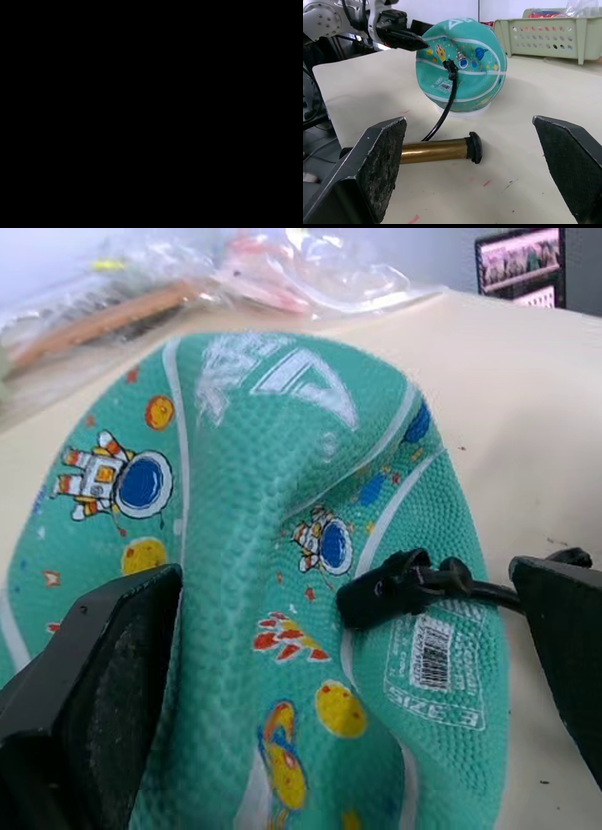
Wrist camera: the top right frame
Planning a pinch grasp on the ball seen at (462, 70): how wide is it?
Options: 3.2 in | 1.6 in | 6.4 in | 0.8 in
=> 6.4 in
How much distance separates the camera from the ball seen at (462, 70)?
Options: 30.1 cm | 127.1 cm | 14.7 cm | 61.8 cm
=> 30.1 cm
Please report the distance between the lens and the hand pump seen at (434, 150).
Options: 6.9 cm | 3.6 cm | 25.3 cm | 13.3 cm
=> 25.3 cm
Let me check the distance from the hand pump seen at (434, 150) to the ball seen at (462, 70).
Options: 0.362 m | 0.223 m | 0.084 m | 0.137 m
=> 0.137 m
